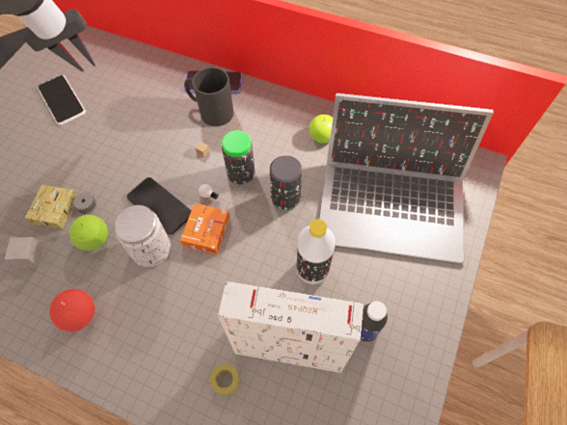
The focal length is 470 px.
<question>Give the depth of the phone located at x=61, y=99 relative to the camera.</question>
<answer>Looks like 118.9 cm.</answer>
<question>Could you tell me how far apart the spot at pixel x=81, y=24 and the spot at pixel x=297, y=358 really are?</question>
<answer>Around 75.1 cm, point to point.</answer>
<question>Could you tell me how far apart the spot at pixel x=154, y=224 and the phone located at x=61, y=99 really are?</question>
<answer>Around 54.2 cm.</answer>
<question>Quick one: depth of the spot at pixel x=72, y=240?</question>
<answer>Estimated at 95.2 cm.</answer>
